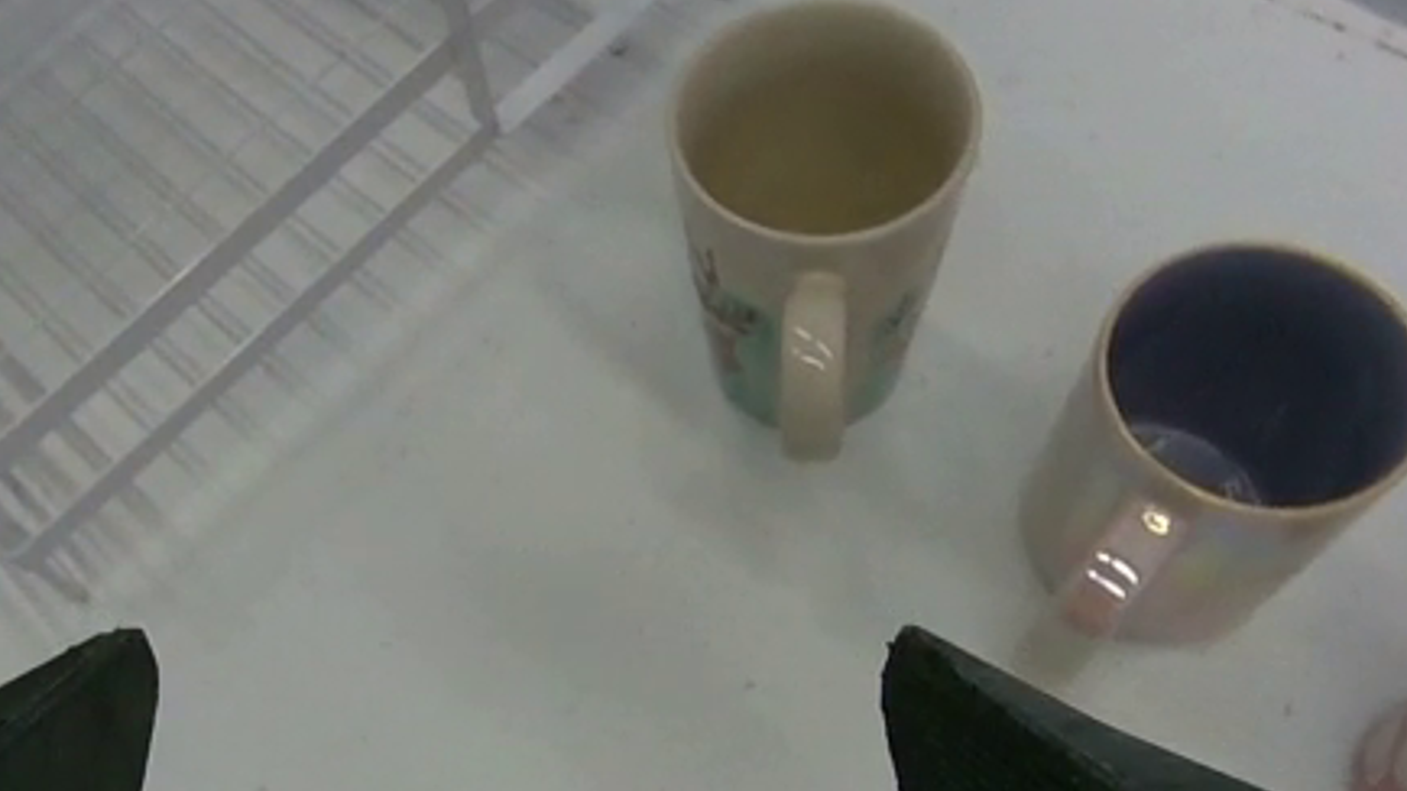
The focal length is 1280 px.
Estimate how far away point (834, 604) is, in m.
0.453
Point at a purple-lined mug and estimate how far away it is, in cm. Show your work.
Position in the image: (1256, 397)
Edge pixels: (1044, 583), (1374, 286)
Size in pixels = sqrt((1374 - 1044)^2 + (583 - 286)^2) = 444 px
Actual size: about 13.3 cm
Distance from the camera = focal length * actual size / size in pixels = 1280 * 13.3 / 444 = 38.3 cm
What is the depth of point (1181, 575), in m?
0.367
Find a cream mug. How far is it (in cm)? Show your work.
Position in the image: (825, 121)
Edge pixels: (730, 399), (869, 1)
Size in pixels = sqrt((869 - 730)^2 + (399 - 1)^2) = 422 px
Actual size: about 14.5 cm
Distance from the camera = focal length * actual size / size in pixels = 1280 * 14.5 / 422 = 44.0 cm
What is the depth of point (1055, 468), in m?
0.405
